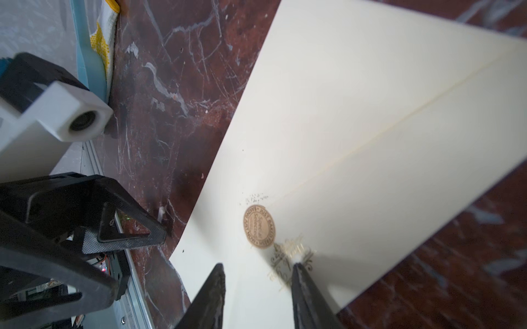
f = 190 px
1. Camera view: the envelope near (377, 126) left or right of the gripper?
right
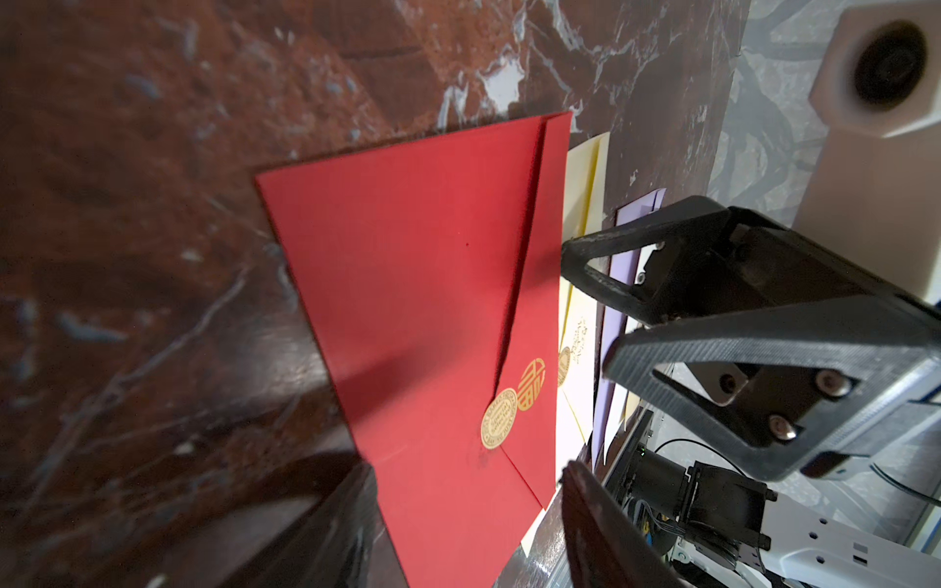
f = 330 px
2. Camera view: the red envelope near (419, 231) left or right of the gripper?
left
